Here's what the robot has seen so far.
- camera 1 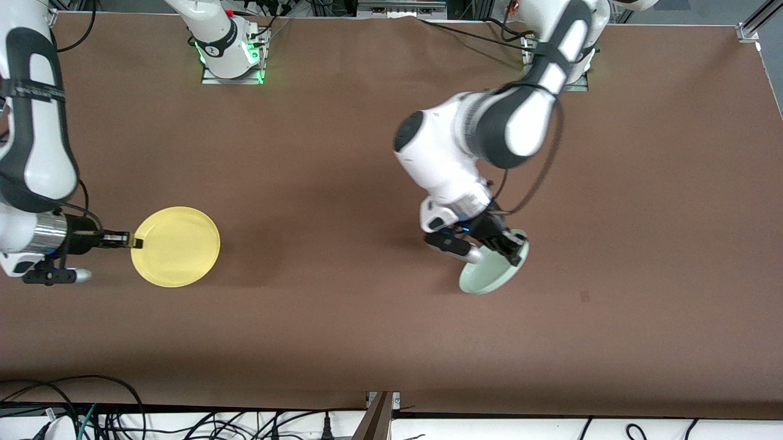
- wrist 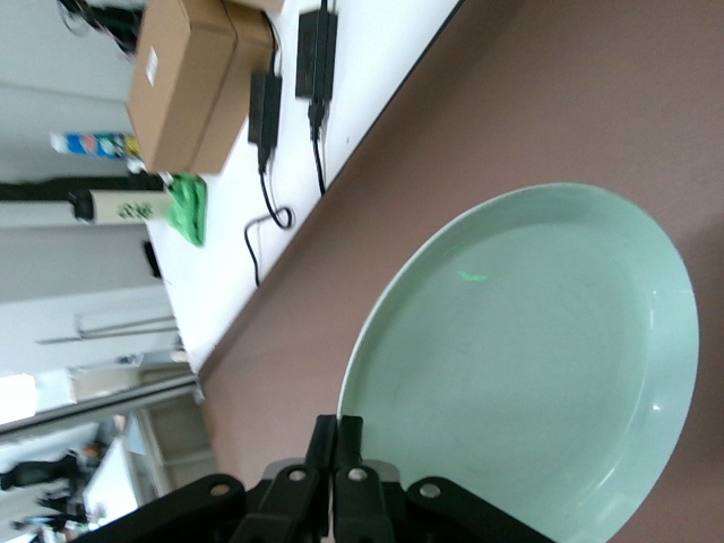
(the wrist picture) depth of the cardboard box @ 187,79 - 632 mm
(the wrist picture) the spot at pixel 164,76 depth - 654 mm
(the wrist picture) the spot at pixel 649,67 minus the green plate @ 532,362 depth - 124 mm
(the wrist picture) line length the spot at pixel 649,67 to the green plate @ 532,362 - 255 mm
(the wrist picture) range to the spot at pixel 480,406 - 177 mm
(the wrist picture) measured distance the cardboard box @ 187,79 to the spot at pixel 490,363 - 638 mm
